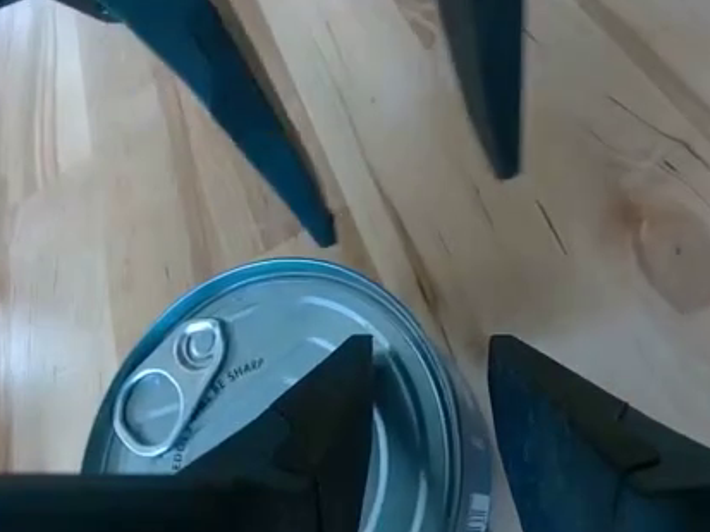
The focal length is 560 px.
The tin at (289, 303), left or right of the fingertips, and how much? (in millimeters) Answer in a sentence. Centering the tool tip on the tin at (289, 303) calls for a sideways translation of 31 millimeters left.
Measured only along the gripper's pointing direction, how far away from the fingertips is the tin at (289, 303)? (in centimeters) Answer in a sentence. Projected onto the approach axis, the distance from the fingertips to the tin at (289, 303) comes to 1.6 centimeters.
